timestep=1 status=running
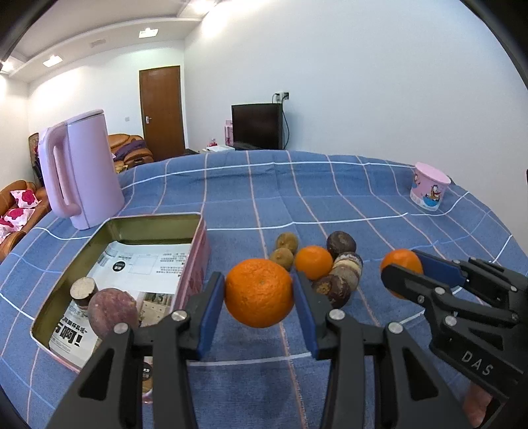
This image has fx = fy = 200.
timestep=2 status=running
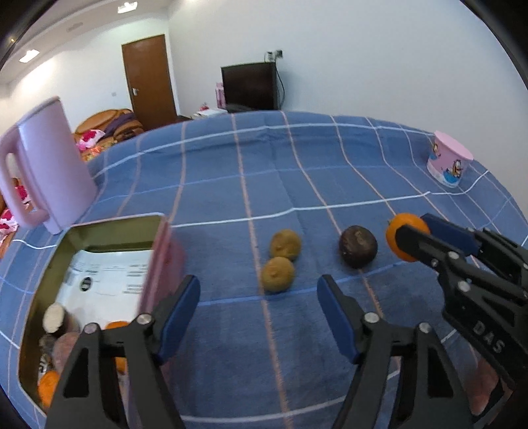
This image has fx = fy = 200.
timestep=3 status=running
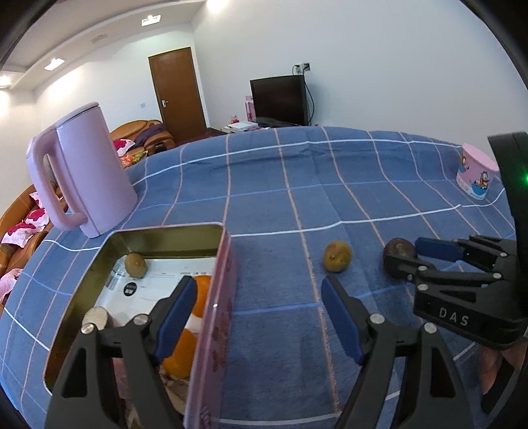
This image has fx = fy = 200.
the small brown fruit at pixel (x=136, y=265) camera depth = 185 mm
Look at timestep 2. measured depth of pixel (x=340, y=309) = 77 mm
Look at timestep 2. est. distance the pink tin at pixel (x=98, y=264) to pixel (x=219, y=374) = 177 mm
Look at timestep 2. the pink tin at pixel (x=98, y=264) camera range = 173 mm
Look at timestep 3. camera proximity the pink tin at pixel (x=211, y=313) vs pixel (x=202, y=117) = the pink tin at pixel (x=211, y=313)
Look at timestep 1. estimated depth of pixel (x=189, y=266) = 164 mm
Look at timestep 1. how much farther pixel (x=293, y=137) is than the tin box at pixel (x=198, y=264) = 1405 mm
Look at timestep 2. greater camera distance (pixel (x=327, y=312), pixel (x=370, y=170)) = pixel (x=370, y=170)
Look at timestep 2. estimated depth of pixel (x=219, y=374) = 107 mm
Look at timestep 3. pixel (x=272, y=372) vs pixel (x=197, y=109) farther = pixel (x=197, y=109)
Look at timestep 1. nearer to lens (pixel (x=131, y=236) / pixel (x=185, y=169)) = pixel (x=131, y=236)
